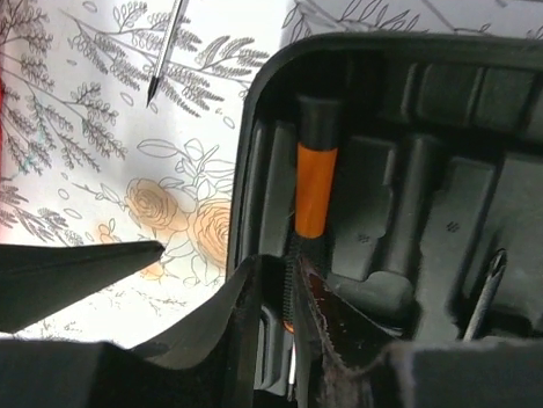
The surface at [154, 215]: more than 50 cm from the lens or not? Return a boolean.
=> False
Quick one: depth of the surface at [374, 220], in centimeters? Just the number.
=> 14.3
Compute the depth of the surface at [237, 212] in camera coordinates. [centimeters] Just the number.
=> 15.4
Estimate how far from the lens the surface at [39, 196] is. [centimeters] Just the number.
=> 24.2
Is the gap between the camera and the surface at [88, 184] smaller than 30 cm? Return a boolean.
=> True
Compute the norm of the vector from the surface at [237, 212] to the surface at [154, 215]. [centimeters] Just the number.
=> 7.5
